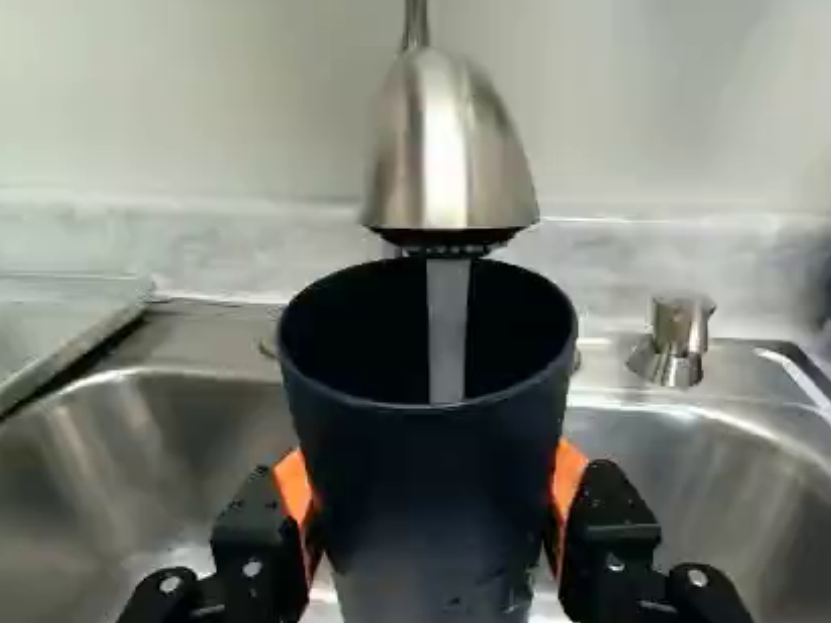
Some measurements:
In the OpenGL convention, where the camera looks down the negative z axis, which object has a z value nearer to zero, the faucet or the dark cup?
the dark cup
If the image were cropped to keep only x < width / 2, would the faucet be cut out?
yes
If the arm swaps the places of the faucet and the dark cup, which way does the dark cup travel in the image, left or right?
right
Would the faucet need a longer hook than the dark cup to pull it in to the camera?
yes
